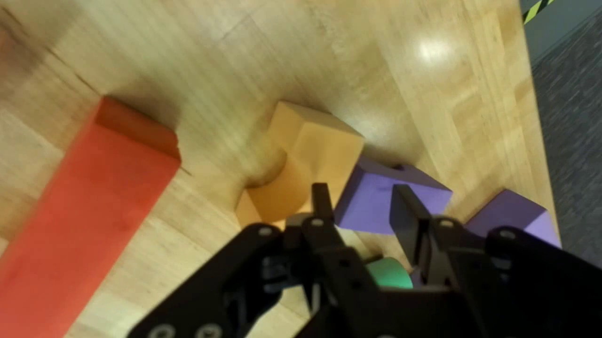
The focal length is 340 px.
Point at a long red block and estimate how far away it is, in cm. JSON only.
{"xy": [94, 202], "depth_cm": 13.8}
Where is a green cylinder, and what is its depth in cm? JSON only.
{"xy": [390, 273], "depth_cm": 25.6}
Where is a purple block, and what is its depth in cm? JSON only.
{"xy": [369, 204], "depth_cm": 19.5}
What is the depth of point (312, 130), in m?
0.160
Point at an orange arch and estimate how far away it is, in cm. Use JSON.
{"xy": [324, 145], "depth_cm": 16.6}
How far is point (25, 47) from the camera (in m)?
0.137
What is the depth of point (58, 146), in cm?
15.8
